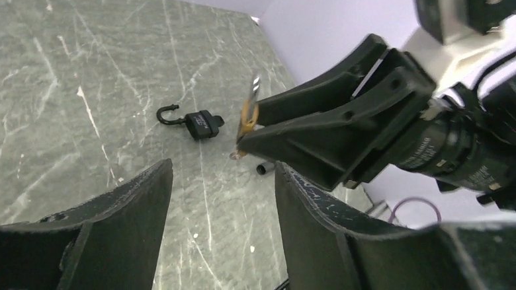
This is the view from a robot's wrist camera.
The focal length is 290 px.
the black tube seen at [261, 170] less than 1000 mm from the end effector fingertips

Yes

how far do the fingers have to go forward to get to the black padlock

That'd be 271 mm.

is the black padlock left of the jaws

Yes

